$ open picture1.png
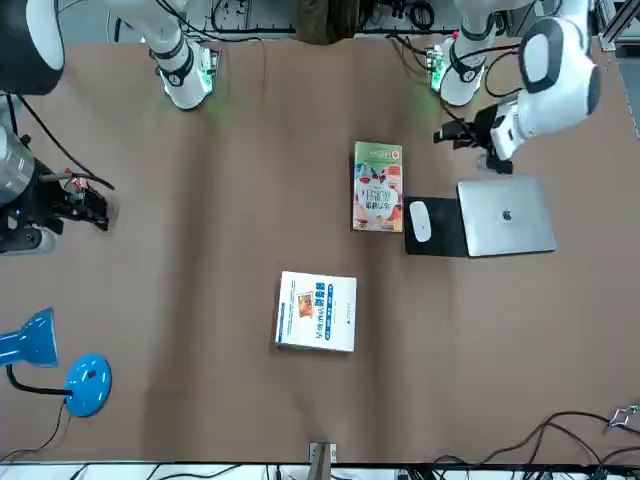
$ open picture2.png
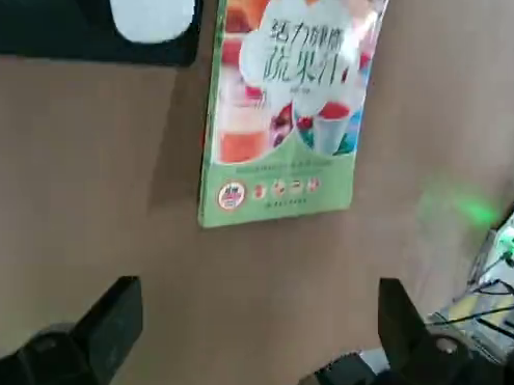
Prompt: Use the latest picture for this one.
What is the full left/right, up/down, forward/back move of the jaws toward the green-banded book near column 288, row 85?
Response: right by 0.8 centimetres; up by 8.4 centimetres; forward by 22.0 centimetres

